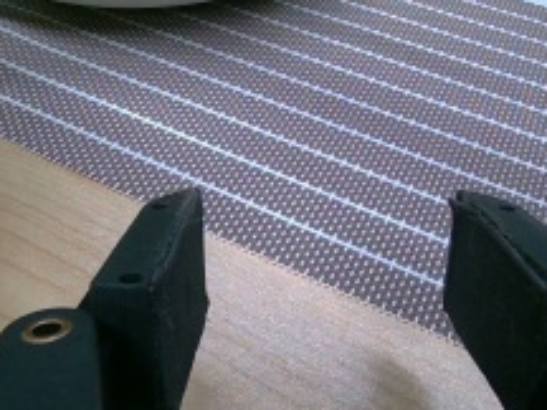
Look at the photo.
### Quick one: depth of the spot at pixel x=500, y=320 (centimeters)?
8.4 centimeters

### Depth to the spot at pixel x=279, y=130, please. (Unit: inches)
6.4 inches

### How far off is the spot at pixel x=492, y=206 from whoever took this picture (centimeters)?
9.4 centimeters

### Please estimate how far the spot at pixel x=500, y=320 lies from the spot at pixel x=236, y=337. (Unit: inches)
2.3 inches

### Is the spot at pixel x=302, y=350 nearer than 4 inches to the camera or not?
no

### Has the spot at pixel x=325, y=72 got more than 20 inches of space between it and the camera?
no

